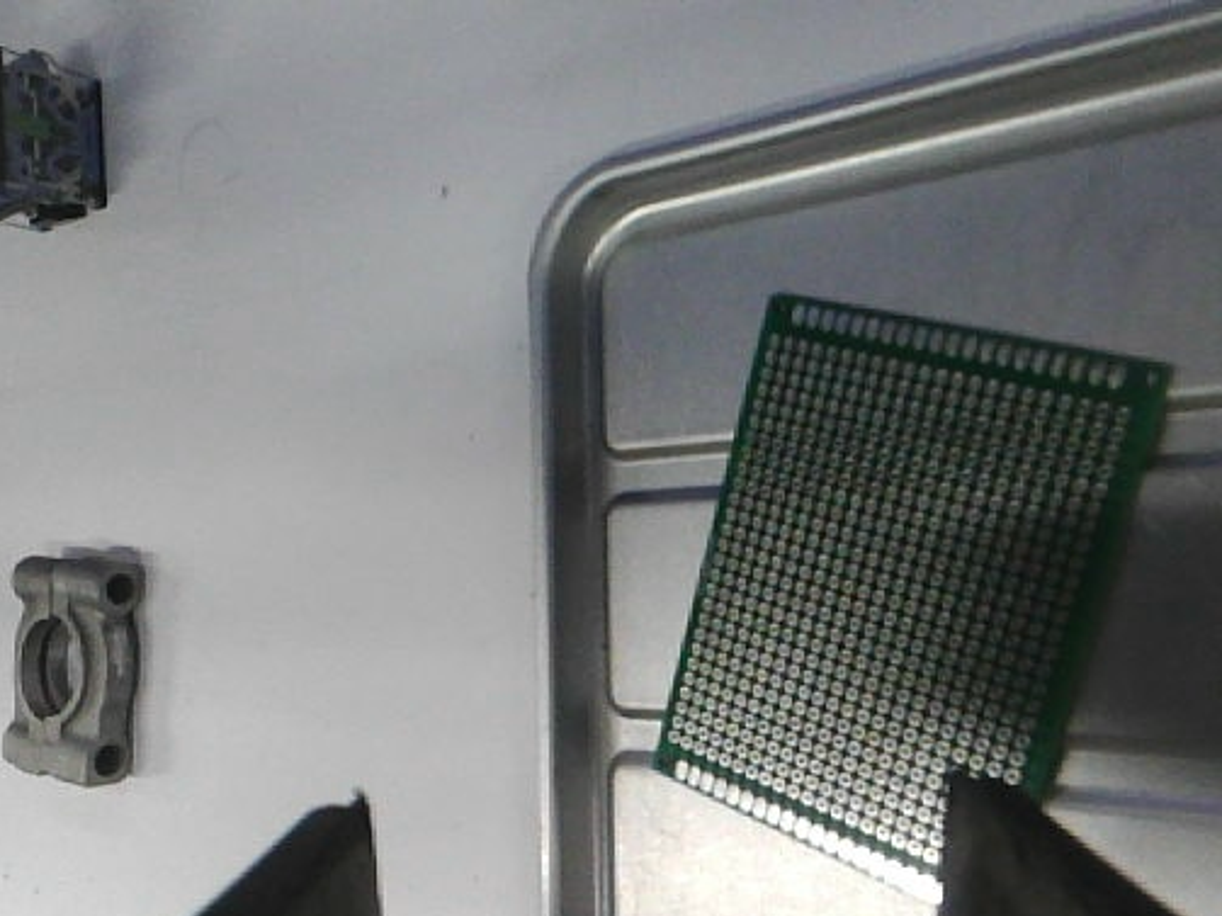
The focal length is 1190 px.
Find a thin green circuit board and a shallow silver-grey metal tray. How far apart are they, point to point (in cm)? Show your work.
Thin green circuit board: pixel (929, 492), depth ≈ 17.2 cm
Shallow silver-grey metal tray: pixel (1184, 188), depth ≈ 15.5 cm
Difference across the image ≈ 4.7 cm
Depth difference = 17.2 − 15.5 = 1.7 cm
Total distance = √(difference across the image² + depth difference²) = √(4.7² + 1.7²) = 5.0 cm
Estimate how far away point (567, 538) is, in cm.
20.6
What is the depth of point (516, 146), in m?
0.22
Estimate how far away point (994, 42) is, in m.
0.17
